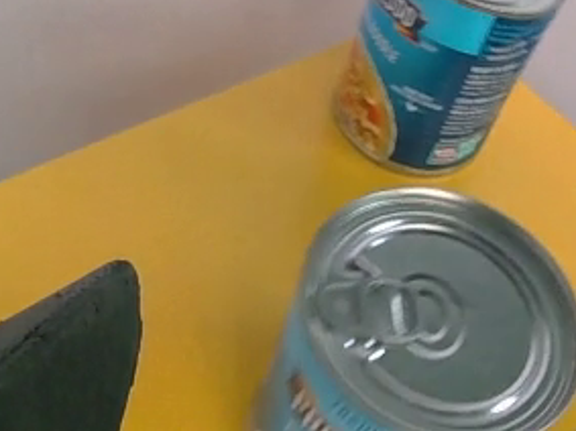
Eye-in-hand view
Prompt: How far off is point <292, 232> from whoever took this picture? A rough figure will do. Don't use digits.
Response: fifteen inches

Prompt: Which one is less deep in the scene, point <271, 17> or point <424, 194>?
Response: point <424, 194>

Prompt: 20 inches — is point <233, 247> closer than that to the camera? (Y/N)
Response: Y

Prompt: For point <414, 332> and point <306, 62>, which is farther from the camera?
Response: point <306, 62>

Prompt: How far back from the lens is point <414, 133>? A rough figure will do. Don't use digits.
Response: fifteen inches

Prompt: Tell me how far it is between point <414, 332> and point <424, 194>. A rough figure will do. Don't use digits.
Response: two inches

